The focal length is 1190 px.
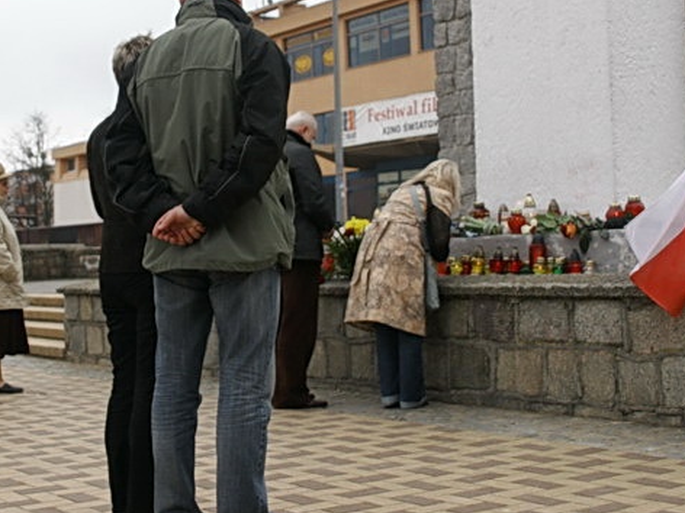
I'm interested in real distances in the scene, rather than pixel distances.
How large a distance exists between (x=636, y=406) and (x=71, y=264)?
17988mm

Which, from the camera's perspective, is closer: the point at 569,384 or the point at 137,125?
the point at 137,125

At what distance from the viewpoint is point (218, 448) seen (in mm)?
3869

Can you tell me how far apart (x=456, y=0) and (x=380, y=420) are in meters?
5.33

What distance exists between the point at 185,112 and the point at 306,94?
44403 mm

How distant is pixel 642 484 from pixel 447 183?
9.35ft

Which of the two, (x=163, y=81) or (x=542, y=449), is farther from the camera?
(x=542, y=449)

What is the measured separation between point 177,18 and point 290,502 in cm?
200

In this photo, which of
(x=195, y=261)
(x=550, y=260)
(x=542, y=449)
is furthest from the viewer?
(x=550, y=260)

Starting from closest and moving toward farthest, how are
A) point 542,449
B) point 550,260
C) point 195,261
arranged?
point 195,261 < point 542,449 < point 550,260

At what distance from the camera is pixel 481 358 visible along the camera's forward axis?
7.31 metres

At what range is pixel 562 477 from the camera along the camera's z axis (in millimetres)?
5217

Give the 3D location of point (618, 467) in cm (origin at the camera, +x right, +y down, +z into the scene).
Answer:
(120, 92, 540)

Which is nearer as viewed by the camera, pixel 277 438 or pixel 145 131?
pixel 145 131

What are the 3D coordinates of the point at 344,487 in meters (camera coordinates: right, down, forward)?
(0.01, 0.98, 5.12)

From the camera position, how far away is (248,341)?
3858 mm

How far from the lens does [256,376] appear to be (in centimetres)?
386

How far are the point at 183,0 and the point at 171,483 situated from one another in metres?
1.70

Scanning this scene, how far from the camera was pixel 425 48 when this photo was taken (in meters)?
41.5

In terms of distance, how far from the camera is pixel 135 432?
4400mm

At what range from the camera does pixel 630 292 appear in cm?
642

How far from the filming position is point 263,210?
382cm

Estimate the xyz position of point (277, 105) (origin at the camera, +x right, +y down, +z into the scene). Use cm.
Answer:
(-21, -49, 379)
